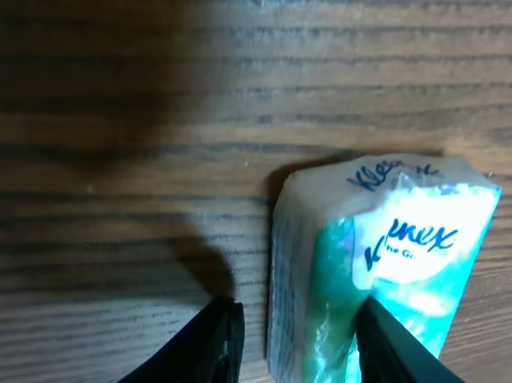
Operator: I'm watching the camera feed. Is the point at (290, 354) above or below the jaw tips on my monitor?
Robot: below
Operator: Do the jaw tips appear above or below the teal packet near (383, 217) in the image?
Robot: below
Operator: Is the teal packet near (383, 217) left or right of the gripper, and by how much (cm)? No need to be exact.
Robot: right: 2
